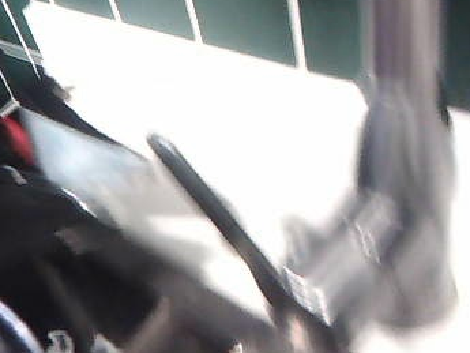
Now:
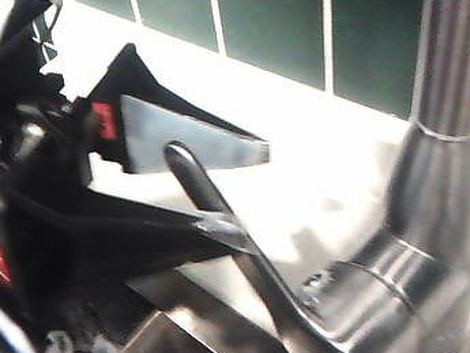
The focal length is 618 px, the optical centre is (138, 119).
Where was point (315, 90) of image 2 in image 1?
[289, 68]
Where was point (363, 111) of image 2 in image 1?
[336, 86]
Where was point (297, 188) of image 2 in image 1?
[282, 168]
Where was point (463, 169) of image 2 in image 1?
[419, 124]
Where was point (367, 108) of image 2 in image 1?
[340, 83]
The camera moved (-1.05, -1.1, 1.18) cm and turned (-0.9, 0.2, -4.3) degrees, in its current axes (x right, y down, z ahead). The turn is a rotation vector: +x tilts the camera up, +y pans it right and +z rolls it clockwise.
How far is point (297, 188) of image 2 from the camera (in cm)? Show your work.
Match in image 1: (282, 168)
Lens distortion: small
Corrected for the turn = (282, 168) rotated by (0.9, -0.2, 4.3) degrees = (276, 169)
Parallax in x = 276 - 297 = -21 px
Pixels from centre = 276 - 138 = 138 px
Depth = (focal length * move right - pixels from centre * move ahead) / parallax = (618 * (-1.05) - 138 * 1.18) / (-21) = (-648.9 - 162.84) / (-21) = -811.74 / (-21) = 38.7 cm
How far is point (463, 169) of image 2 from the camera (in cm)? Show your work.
Match in image 1: (419, 124)
Lens distortion: small
Corrected for the turn = (419, 124) rotated by (0.9, -0.2, 4.3) degrees = (416, 135)
Parallax in x = 416 - 463 = -47 px
Pixels from centre = 416 - 138 = 278 px
Depth = (focal length * move right - pixels from centre * move ahead) / parallax = (618 * (-1.05) - 278 * 1.18) / (-47) = (-648.9 - 328.04) / (-47) = -976.94 / (-47) = 20.8 cm
